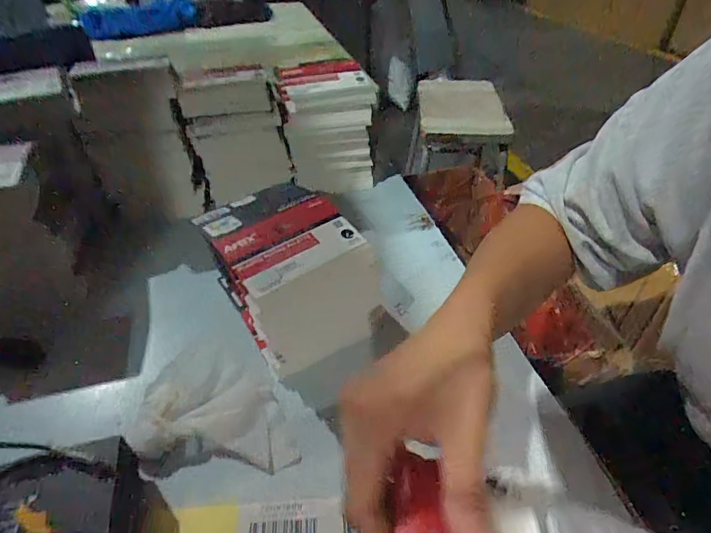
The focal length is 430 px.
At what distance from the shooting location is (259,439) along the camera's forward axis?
31.7 centimetres

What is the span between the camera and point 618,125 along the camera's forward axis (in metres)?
0.275

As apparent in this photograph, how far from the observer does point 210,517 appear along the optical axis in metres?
0.281

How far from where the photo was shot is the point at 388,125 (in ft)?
1.825

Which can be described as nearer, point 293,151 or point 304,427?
point 304,427

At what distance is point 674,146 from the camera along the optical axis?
0.244 meters

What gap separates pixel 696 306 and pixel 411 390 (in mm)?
184

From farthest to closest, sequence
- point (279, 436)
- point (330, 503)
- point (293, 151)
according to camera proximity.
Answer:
point (293, 151)
point (279, 436)
point (330, 503)

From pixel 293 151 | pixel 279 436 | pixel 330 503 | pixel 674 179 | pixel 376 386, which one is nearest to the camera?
pixel 376 386

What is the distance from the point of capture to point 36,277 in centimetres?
38.5

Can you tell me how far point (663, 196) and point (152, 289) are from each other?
0.436 meters

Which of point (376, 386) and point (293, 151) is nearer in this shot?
point (376, 386)

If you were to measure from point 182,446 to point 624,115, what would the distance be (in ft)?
1.222

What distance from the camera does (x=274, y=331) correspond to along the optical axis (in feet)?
1.118

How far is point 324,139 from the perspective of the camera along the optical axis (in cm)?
53.2

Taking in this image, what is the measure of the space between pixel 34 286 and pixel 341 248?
0.285 m

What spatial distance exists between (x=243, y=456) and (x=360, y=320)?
0.140 meters

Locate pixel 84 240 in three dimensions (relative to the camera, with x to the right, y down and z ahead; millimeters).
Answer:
(-258, -25, 410)

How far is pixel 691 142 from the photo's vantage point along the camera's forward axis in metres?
0.236

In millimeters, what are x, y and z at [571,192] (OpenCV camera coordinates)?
(157, -54, 312)

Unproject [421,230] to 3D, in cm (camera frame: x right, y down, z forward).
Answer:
(8.0, -4.3, 51.6)

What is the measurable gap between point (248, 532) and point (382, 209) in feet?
1.218

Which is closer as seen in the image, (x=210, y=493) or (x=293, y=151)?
(x=210, y=493)
